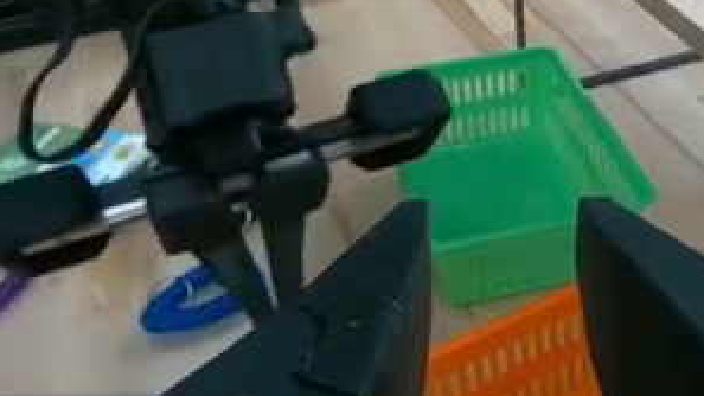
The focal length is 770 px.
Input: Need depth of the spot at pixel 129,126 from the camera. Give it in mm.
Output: approximately 552mm
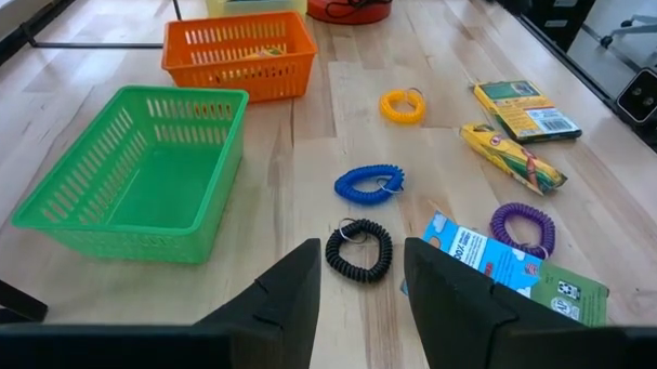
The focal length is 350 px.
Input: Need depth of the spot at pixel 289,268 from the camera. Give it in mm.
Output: approximately 81mm
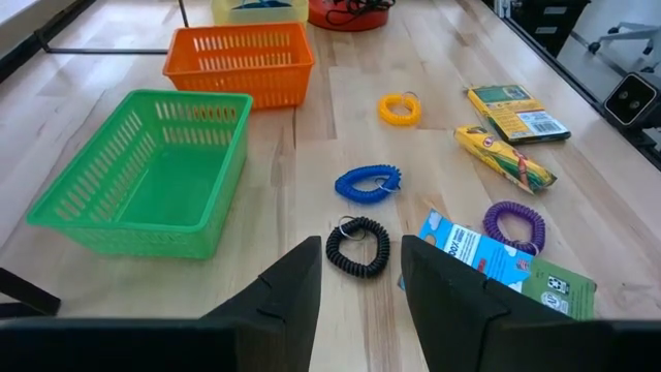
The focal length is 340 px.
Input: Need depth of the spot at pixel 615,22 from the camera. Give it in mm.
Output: approximately 2811mm
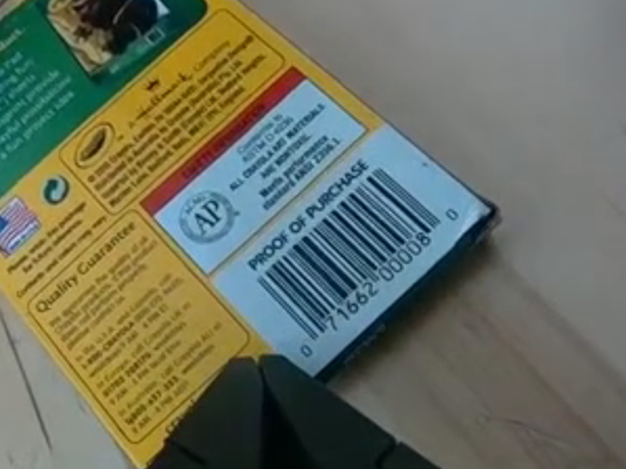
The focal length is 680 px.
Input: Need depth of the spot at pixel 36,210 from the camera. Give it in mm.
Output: approximately 121mm
